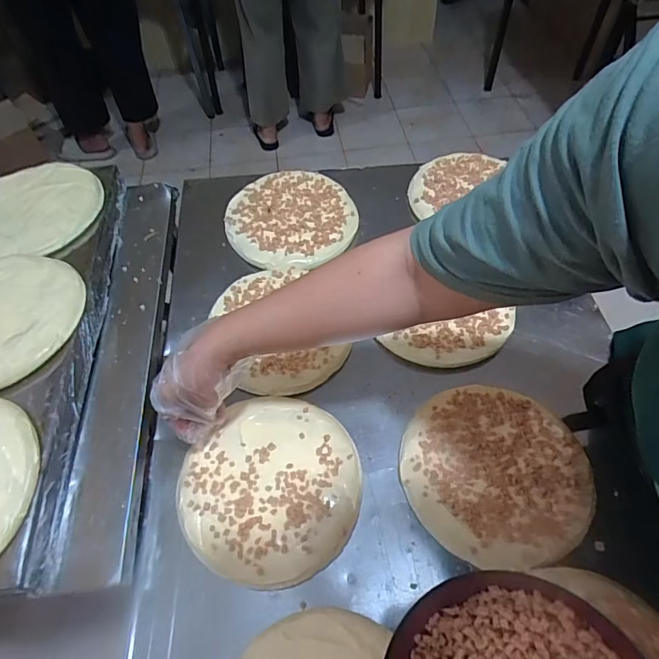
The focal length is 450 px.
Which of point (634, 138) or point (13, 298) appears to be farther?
point (13, 298)

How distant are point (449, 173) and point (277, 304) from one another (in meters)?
0.51

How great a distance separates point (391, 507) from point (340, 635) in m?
0.13

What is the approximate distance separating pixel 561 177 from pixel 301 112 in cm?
203.6

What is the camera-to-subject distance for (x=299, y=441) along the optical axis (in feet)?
1.68

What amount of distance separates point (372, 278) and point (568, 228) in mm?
160

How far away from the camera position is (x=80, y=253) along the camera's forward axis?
0.59 meters

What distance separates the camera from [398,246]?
0.37 m

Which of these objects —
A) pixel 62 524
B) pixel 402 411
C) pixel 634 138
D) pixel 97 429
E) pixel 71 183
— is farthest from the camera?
pixel 71 183

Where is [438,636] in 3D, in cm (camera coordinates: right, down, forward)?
(7.9, 22.2, 32.6)

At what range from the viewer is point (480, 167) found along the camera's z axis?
778 millimetres

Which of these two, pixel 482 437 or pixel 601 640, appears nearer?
pixel 601 640

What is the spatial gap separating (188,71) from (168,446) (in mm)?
2256

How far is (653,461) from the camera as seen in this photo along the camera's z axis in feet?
0.86

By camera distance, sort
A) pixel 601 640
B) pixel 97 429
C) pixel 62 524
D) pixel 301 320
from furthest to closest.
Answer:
1. pixel 97 429
2. pixel 62 524
3. pixel 301 320
4. pixel 601 640

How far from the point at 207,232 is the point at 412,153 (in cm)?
166.6

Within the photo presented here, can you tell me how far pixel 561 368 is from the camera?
58.0 centimetres

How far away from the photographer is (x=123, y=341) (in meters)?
0.56

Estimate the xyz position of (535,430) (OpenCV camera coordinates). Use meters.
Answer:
(0.234, 0.115, 0.512)

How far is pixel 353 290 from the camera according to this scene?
1.244 ft

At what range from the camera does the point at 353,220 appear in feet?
2.32

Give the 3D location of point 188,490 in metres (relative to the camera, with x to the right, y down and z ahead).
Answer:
(-0.152, 0.173, 0.485)

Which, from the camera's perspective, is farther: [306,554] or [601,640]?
[306,554]
